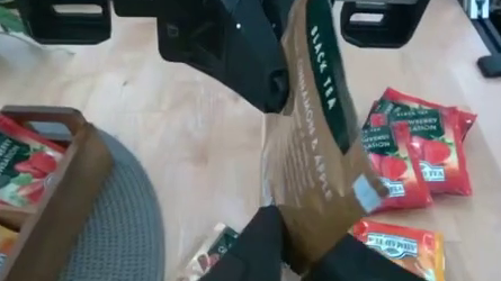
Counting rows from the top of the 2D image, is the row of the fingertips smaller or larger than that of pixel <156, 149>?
larger
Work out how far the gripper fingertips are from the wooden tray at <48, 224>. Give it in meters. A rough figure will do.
0.20m
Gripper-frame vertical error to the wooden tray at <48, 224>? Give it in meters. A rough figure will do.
down by 0.08m
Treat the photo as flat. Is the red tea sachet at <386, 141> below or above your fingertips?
above
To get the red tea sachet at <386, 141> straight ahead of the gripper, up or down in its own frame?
down
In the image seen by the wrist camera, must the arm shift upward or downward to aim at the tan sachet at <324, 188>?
up
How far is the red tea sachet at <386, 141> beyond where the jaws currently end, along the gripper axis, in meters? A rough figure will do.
0.18m
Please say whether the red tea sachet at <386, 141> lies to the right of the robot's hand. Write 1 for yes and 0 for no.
1
